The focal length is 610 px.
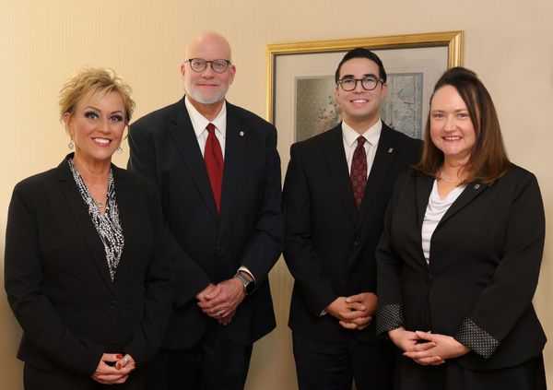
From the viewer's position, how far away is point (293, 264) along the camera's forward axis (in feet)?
8.70

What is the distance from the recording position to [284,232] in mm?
2705

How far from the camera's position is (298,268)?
2.62 metres

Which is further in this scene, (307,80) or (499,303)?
(307,80)

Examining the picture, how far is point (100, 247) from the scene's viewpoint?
2029 mm

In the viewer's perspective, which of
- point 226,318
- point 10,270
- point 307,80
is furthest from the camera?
point 307,80

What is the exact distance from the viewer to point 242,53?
347 cm

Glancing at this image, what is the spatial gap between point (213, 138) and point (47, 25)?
186 centimetres

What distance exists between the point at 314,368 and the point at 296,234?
58cm

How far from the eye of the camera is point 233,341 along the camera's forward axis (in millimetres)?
2615

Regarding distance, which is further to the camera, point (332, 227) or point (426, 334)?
point (332, 227)

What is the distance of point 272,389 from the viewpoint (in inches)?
140

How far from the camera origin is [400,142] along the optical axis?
2.66 m

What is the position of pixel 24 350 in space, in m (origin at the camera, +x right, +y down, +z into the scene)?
(-0.83, 0.51, 2.00)

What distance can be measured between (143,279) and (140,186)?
1.12 ft

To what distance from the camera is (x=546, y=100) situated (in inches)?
115

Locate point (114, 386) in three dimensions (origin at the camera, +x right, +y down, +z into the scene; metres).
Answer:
(-0.55, 0.66, 2.09)

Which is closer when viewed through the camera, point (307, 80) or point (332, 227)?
point (332, 227)

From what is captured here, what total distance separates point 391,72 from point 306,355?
1.50m

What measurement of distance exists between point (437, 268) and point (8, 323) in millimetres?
1512

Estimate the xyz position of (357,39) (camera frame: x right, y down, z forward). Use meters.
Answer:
(0.42, -0.82, 3.19)

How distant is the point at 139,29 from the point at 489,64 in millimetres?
2035

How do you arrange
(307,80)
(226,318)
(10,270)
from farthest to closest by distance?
(307,80), (226,318), (10,270)
